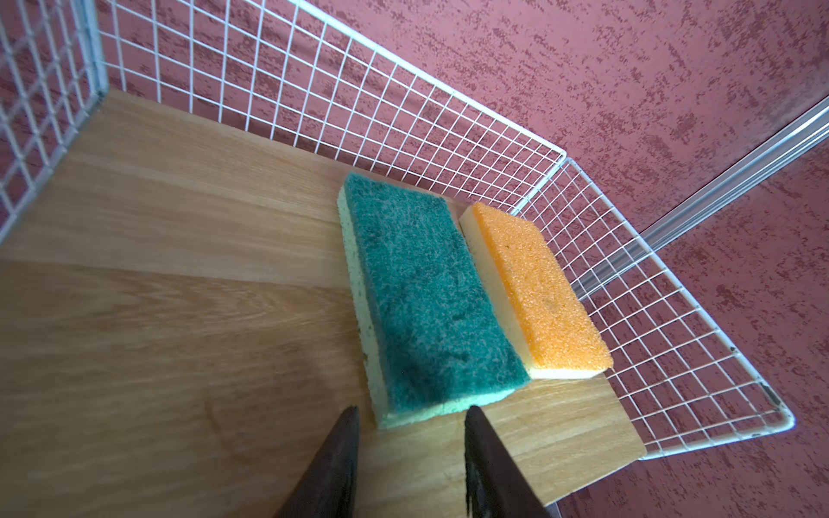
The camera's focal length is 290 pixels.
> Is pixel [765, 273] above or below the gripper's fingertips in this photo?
above
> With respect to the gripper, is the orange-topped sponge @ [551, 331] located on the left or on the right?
right
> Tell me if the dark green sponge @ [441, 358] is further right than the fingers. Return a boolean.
true
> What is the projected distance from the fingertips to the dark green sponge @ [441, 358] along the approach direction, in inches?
roughly 0.9 in
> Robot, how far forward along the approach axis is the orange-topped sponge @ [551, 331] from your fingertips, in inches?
roughly 2.7 in
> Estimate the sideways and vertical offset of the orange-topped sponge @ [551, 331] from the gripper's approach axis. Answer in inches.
3.2 in to the right, 0.8 in down
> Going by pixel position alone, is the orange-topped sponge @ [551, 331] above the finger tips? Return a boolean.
true
